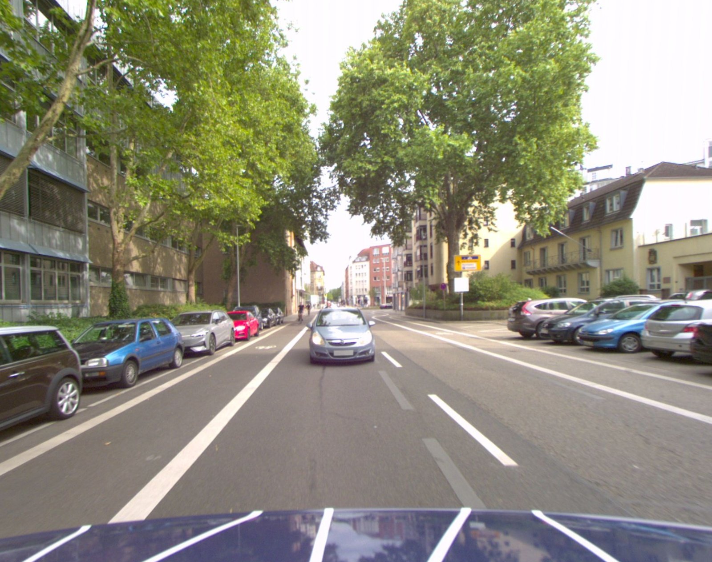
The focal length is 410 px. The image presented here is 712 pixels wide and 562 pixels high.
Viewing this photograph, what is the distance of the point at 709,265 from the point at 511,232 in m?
22.0

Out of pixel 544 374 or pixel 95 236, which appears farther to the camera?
pixel 95 236

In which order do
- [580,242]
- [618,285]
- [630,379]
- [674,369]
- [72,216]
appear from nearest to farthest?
[630,379], [674,369], [72,216], [618,285], [580,242]

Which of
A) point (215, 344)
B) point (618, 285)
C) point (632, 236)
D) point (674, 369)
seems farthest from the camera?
point (632, 236)

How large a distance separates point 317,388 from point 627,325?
30.7ft

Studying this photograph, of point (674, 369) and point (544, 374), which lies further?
point (674, 369)

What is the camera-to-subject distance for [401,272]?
247 ft

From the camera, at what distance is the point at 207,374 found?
32.8ft

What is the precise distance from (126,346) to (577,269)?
133ft

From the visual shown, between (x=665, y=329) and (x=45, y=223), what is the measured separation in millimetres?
23228

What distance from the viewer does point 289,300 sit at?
51.1m

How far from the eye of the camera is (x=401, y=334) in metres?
20.5

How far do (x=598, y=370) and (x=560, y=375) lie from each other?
4.42 feet

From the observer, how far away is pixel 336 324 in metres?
12.6

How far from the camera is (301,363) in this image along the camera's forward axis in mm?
11269

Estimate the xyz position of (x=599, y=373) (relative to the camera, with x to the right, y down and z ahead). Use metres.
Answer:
(5.45, 2.11, 9.42)

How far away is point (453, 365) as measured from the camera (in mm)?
10530

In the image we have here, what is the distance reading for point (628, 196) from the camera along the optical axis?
113ft

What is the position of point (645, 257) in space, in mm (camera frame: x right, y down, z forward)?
(21799, -1668, 32538)

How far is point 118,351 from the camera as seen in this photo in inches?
315

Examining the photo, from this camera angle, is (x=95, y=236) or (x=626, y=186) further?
(x=626, y=186)

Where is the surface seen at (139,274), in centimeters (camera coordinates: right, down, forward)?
(-1620, -44, 2915)

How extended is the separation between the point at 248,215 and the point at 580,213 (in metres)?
34.2
